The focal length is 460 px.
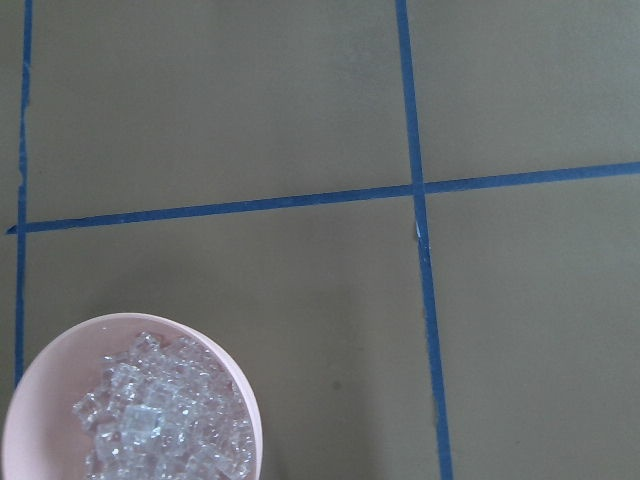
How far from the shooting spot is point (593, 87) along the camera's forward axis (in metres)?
0.41

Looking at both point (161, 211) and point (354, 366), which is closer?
point (354, 366)

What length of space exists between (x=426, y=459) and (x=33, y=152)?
1.611 ft

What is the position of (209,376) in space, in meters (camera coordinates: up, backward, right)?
(-0.116, -0.388, -0.094)

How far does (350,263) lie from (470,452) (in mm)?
189

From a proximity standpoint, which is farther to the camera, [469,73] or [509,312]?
[469,73]

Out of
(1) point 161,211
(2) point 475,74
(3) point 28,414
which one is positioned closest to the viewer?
(3) point 28,414

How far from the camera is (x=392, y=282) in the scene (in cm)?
41.4

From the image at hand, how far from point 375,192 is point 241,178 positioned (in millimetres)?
130

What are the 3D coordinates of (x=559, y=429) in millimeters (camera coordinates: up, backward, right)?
(-158, -380, 197)

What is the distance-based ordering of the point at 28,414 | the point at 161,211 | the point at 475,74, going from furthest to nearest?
the point at 161,211, the point at 475,74, the point at 28,414

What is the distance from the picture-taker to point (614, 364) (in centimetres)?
38.0

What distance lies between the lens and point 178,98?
0.47 metres

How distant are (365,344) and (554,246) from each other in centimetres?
18.4

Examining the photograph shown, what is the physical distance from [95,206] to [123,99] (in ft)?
0.38

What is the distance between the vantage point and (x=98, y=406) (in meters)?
0.40

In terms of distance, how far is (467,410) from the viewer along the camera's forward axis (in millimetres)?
393

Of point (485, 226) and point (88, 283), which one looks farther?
point (88, 283)

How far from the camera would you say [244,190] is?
44.6 cm

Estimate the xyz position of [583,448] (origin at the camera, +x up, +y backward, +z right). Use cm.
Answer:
(-17.2, -37.6, 21.4)

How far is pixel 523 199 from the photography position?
406 millimetres

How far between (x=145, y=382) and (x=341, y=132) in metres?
0.28

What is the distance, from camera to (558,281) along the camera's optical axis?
39.4 cm
